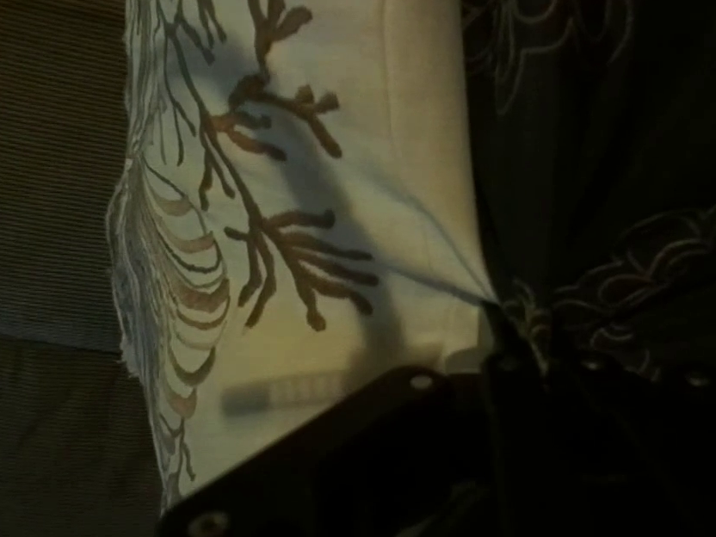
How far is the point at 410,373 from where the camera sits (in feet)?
0.398

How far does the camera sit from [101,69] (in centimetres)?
64.5

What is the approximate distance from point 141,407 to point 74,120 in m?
0.327

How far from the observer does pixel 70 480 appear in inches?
30.09

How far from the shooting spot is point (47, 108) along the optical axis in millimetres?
648

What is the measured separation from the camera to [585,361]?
12.5cm

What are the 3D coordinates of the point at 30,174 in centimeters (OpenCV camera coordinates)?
(-32.7, -9.5, 66.0)

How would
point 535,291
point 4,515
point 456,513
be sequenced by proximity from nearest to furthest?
point 456,513 → point 535,291 → point 4,515

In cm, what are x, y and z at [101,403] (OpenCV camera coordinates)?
(-29.1, 15.4, 74.8)

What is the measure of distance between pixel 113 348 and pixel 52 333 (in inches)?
2.45

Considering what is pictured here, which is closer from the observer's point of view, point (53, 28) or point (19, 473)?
point (53, 28)

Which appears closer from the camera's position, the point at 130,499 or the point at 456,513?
the point at 456,513

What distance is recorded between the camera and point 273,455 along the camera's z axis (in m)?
0.101

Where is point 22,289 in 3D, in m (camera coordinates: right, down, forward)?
(-0.349, 0.022, 0.690)

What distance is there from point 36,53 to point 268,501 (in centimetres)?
66.7

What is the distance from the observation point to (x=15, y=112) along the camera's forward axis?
0.647 m

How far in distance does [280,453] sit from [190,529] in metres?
0.019

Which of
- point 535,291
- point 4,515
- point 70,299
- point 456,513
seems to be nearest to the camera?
point 456,513

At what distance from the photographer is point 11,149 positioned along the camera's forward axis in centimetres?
65.4

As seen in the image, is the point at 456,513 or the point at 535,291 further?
the point at 535,291

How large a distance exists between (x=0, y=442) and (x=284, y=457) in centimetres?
77.0

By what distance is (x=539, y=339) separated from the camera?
138mm

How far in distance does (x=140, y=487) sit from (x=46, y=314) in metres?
0.237
